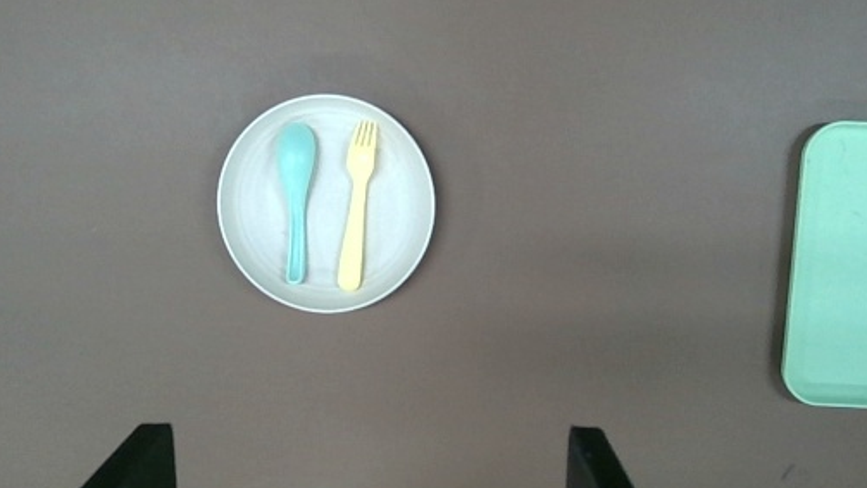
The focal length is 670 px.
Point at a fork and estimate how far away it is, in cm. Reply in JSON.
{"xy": [357, 230], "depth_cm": 61.7}
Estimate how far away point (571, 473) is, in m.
0.148
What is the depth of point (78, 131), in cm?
62.3
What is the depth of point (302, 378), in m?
0.639
